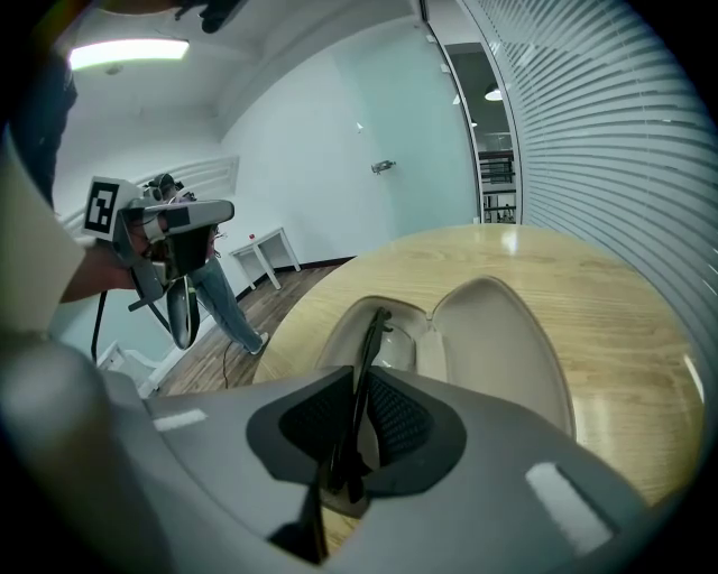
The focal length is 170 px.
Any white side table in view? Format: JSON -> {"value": true}
